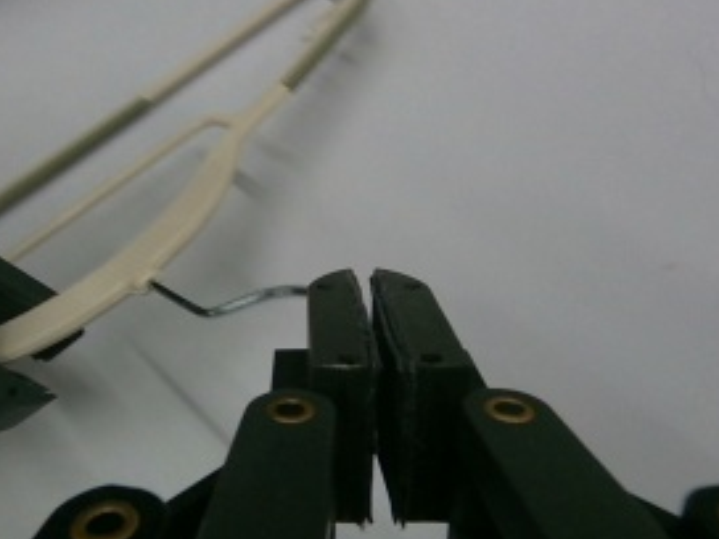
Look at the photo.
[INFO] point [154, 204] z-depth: 22.8 centimetres
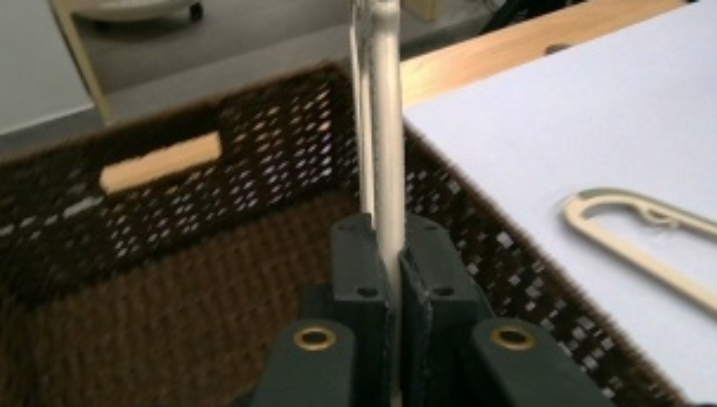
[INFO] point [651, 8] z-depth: 72.2 centimetres
